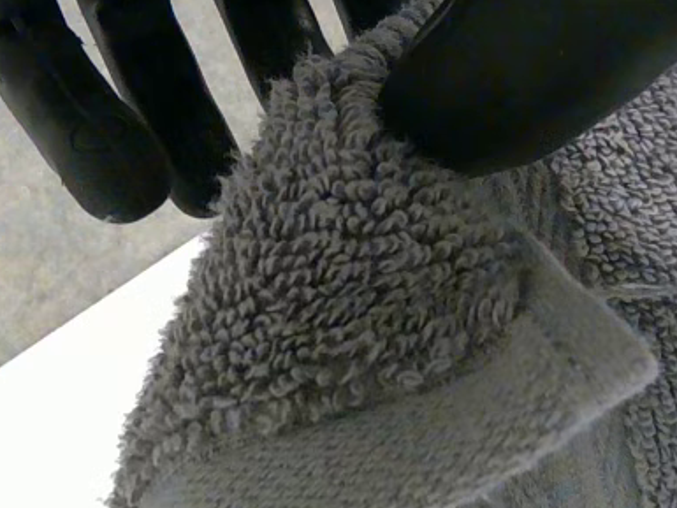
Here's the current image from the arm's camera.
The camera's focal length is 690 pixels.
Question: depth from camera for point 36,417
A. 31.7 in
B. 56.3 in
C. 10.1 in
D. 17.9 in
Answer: D

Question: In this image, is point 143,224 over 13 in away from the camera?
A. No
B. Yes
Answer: B

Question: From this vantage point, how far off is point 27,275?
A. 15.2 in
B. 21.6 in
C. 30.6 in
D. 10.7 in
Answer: B

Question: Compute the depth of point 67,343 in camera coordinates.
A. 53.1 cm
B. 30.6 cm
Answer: A

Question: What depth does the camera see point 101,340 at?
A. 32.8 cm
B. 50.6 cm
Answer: B

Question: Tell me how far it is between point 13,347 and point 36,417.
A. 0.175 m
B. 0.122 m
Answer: B

